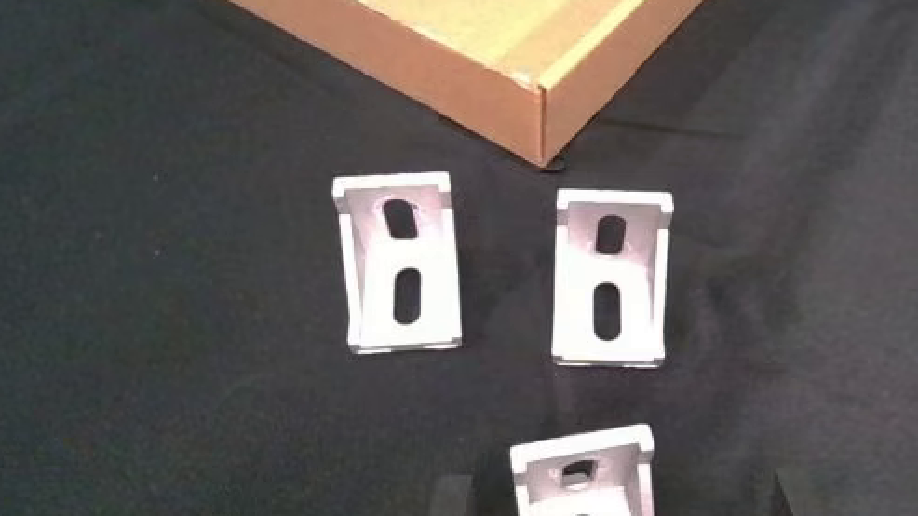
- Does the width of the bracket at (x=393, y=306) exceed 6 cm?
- no
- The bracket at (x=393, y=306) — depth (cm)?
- about 24.4 cm
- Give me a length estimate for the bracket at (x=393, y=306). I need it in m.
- about 0.055 m
